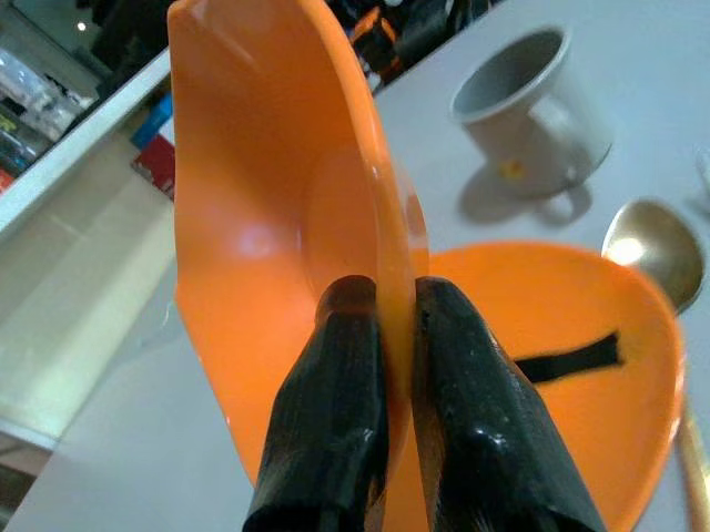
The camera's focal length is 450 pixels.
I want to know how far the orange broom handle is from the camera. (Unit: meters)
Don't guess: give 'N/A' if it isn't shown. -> N/A
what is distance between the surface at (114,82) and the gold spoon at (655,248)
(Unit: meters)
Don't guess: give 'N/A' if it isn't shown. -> 1.016 m
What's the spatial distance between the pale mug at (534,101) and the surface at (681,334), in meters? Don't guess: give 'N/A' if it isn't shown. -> 0.145 m
